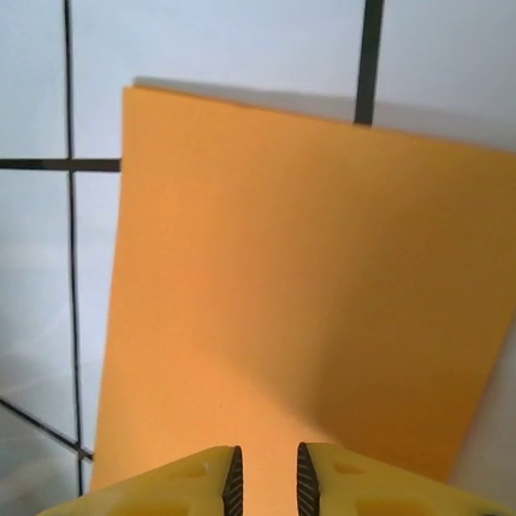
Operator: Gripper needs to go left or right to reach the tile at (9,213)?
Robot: Hmm, left.
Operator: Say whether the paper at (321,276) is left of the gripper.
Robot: nope
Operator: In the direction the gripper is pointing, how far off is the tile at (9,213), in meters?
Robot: 0.105m in the pointing direction.
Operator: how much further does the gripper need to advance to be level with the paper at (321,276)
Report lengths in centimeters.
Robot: Roughly 2.4cm ahead of the tips.
